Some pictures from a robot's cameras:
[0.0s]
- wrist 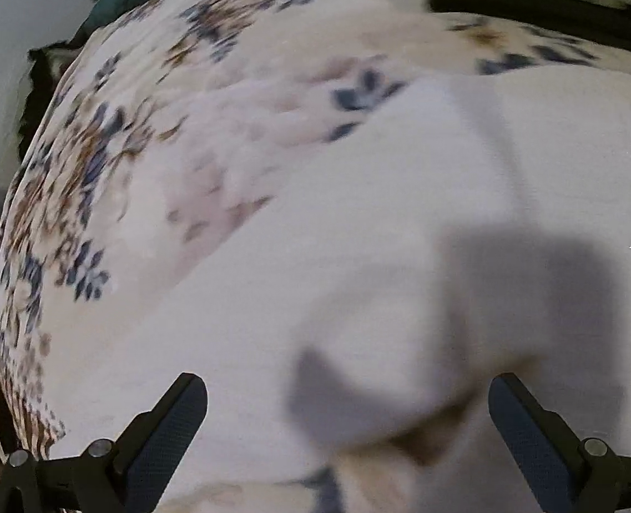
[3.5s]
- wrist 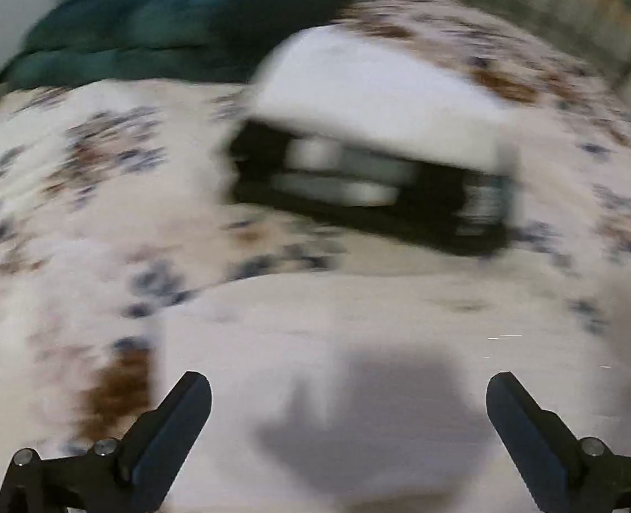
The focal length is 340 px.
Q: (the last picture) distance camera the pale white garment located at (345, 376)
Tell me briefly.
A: About 23.2 centimetres.
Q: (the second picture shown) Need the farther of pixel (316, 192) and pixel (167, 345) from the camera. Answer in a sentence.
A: Pixel (316, 192) is the more distant one.
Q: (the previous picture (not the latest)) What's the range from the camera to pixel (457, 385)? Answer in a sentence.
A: Pixel (457, 385) sits about 11.7 centimetres away.
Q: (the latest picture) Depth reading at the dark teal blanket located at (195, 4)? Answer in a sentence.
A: It's roughly 37.3 centimetres from the lens.
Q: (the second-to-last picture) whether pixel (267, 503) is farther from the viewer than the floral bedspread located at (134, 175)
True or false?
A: False
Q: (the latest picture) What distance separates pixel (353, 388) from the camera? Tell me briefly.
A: About 22.7 centimetres.
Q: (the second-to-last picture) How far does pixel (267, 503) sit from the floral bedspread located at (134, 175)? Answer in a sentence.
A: The distance is about 25.8 centimetres.
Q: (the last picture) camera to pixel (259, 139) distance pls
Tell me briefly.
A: Close to 27.7 centimetres.
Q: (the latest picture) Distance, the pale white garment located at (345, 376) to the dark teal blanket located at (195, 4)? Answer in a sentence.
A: My estimate is 51.7 centimetres.
